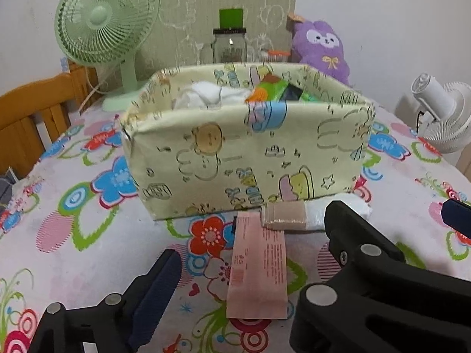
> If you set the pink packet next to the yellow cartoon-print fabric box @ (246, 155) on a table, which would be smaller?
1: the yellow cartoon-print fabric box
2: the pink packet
2
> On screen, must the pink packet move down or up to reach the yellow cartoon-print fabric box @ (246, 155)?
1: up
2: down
1
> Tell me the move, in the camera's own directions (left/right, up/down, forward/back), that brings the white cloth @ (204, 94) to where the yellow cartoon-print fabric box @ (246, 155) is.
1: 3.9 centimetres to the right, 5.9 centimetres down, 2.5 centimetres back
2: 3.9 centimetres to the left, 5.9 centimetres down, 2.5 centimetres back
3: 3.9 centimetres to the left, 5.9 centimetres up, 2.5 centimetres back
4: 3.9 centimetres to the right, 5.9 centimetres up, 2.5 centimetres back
1
